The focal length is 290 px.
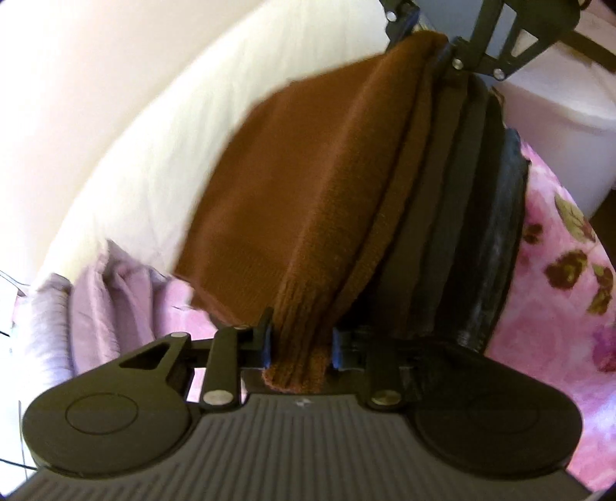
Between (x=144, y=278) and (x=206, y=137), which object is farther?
(x=144, y=278)

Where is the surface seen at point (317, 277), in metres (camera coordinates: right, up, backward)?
(0.006, -0.012, -0.110)

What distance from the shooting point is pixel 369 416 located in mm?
54

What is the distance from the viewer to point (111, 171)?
0.409m

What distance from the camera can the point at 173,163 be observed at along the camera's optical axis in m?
0.377

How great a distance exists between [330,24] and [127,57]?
394 millimetres

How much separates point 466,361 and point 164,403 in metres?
0.083

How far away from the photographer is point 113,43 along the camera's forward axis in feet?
1.149

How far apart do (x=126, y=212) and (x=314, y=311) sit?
1.452ft

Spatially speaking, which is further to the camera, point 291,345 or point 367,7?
point 367,7

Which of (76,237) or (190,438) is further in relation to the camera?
(76,237)

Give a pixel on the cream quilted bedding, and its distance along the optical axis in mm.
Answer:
(161, 153), 375 mm

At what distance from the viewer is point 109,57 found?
367mm

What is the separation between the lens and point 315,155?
0.657 ft

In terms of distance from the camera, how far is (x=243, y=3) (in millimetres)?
360

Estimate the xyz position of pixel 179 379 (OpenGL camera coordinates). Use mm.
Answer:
(-35, -38, -71)

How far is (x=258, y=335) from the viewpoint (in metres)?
0.102

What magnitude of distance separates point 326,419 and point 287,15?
1.344 ft

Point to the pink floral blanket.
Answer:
[558,269]

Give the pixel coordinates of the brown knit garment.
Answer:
(308, 200)
